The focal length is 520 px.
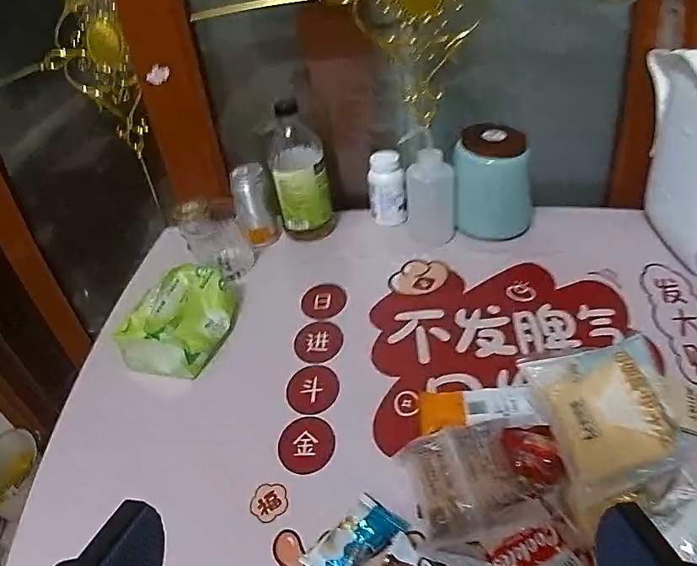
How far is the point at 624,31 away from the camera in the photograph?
57.8 centimetres

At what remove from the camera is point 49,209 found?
0.85 m

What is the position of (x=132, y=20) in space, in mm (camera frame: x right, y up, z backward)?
(-288, 362, -593)

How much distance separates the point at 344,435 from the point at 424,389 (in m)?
0.09

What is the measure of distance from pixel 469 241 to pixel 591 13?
36.6 cm

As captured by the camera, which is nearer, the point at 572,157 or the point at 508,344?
the point at 508,344

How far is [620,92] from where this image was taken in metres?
0.64

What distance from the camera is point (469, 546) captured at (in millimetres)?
361

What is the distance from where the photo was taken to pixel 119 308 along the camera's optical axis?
66.2 cm

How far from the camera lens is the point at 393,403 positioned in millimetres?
489

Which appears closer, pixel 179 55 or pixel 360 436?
pixel 360 436

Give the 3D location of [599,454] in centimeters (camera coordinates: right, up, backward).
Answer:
(19.8, -13.0, -35.8)

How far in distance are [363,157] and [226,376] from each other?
0.38 meters

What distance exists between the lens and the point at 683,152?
532 mm

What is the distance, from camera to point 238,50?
64.6 centimetres

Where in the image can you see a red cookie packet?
(526, 560)

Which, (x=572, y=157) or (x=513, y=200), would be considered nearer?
(x=513, y=200)

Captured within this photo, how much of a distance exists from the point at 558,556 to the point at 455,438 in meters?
0.13
